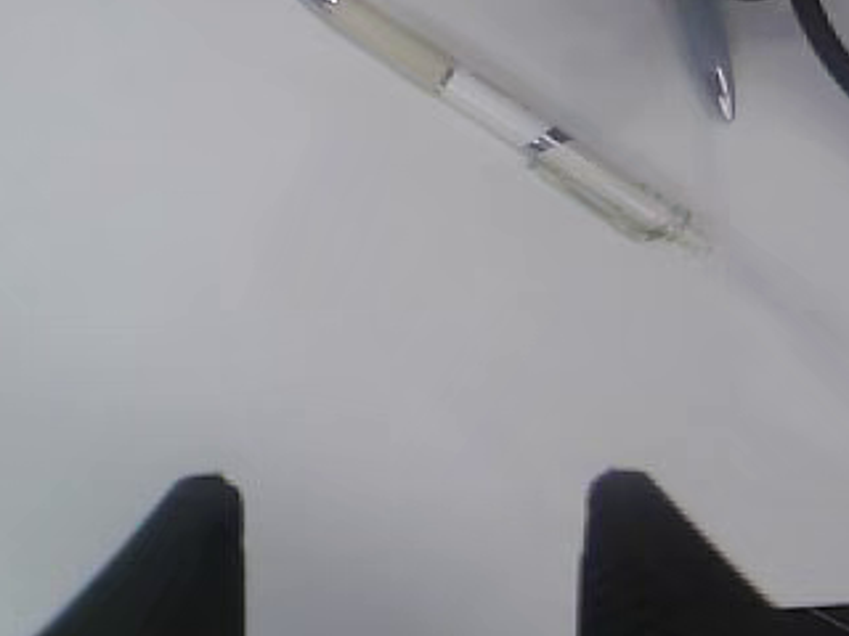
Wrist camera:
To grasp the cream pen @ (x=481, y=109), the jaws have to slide right.
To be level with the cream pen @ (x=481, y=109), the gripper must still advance 10.5 in.
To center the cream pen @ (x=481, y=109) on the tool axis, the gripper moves 0.9 in to the right and 1.3 in down.
